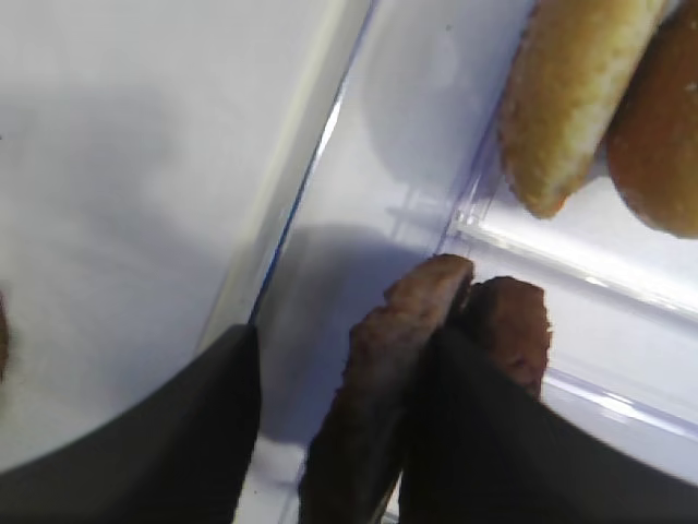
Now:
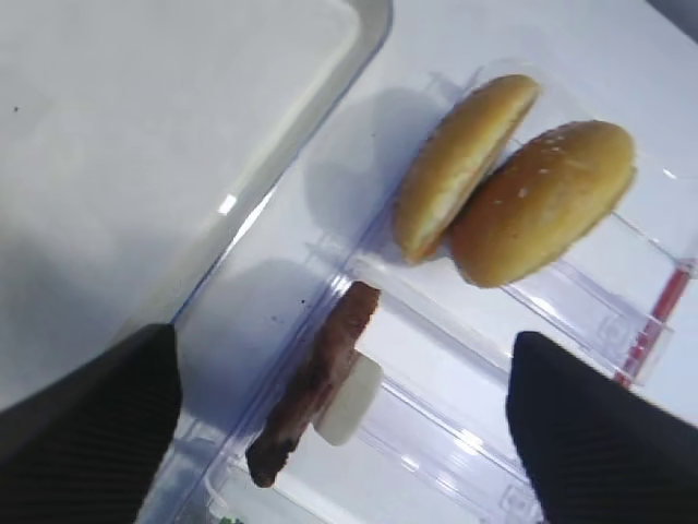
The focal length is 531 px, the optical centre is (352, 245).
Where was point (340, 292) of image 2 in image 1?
hidden
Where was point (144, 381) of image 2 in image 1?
on the gripper
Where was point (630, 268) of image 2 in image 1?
out of view
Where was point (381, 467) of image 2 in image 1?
hidden
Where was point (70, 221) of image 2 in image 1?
[99, 251]
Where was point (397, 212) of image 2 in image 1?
[504, 151]
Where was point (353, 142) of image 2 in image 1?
[422, 43]
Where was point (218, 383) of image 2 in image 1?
[321, 407]
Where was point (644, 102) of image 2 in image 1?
out of view
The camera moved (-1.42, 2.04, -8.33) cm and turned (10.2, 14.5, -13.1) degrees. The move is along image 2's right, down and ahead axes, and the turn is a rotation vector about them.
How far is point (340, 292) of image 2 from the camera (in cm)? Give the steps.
Match in image 1: hidden, so can't triangulate
Depth ≈ 28.5 cm
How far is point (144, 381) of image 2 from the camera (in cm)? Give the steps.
Match in image 1: it moves with the camera, so can't triangulate
Depth ≈ 10.2 cm
